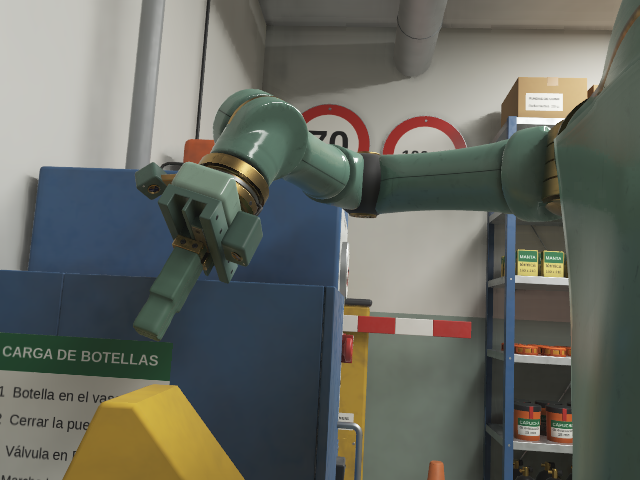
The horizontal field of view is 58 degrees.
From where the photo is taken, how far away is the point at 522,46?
300.8cm

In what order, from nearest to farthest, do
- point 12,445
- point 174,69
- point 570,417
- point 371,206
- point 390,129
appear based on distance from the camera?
point 12,445
point 371,206
point 174,69
point 570,417
point 390,129

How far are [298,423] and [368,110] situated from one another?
257.4 cm

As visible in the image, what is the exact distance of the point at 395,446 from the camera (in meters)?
2.790

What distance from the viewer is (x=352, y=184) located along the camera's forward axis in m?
0.733

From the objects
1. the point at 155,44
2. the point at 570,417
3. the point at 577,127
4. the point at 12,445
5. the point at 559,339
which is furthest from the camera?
the point at 559,339

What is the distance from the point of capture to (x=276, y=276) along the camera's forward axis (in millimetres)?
946

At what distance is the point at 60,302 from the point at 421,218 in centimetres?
241.6

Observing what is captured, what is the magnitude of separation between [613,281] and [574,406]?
0.144 metres

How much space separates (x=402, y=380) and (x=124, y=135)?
1.926m

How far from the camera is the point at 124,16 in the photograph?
136.6 cm

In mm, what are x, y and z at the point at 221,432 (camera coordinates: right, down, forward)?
(-107, 208, 625)

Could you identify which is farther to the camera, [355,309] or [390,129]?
[390,129]

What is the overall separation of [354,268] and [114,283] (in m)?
2.302

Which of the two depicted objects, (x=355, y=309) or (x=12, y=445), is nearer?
(x=12, y=445)

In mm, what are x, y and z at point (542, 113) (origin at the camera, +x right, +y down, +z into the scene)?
(988, -562, 2563)

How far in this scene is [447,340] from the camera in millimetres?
2838

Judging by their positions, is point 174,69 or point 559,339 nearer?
point 174,69

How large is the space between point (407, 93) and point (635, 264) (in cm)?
280.7

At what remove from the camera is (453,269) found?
2.882m

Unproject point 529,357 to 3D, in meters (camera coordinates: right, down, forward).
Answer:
(0.871, 0.488, 2.399)

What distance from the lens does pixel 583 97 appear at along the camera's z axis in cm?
255.7

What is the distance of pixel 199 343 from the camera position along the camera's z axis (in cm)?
64.0
